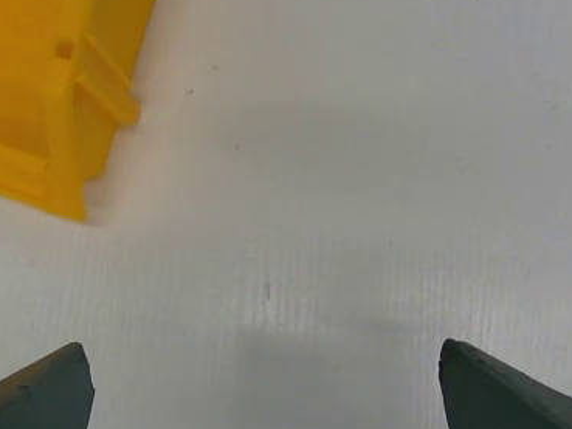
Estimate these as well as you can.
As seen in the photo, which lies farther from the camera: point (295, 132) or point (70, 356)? point (295, 132)
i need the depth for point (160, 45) about 30.1 centimeters
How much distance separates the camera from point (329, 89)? about 28.9 centimeters
